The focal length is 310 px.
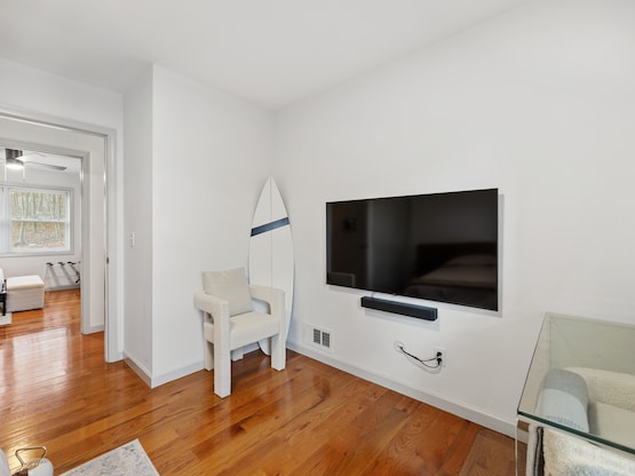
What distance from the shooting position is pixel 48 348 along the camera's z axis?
9.72 ft

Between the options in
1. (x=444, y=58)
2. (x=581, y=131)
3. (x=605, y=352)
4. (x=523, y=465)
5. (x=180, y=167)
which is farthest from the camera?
(x=180, y=167)

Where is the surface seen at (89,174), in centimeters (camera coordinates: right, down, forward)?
(-267, -74, 344)

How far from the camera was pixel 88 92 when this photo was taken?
2.53 meters

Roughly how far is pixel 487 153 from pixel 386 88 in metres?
0.93

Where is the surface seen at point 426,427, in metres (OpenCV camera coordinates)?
(0.66, 1.16, 1.92)

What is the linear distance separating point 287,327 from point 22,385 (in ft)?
6.87

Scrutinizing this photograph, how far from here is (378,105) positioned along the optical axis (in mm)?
2413

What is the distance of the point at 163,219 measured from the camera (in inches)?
92.7

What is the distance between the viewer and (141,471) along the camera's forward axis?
1466 mm

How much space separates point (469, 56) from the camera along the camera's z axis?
198cm

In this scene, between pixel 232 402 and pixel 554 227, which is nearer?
pixel 554 227

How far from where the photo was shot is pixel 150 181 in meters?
2.31

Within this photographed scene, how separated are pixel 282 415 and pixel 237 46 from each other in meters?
2.51

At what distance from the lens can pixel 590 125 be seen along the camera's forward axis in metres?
1.61

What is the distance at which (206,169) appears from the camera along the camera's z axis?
263 centimetres

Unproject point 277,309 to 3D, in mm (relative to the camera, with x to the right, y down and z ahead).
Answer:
(-355, 617, 2634)

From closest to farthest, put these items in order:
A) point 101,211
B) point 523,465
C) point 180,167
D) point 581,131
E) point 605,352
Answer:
1. point 523,465
2. point 605,352
3. point 581,131
4. point 180,167
5. point 101,211

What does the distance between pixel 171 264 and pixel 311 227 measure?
4.11 feet

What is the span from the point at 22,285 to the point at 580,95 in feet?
20.6

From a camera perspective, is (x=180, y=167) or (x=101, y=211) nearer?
(x=180, y=167)

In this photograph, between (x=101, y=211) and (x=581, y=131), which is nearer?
(x=581, y=131)

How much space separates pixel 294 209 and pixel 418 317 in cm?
150
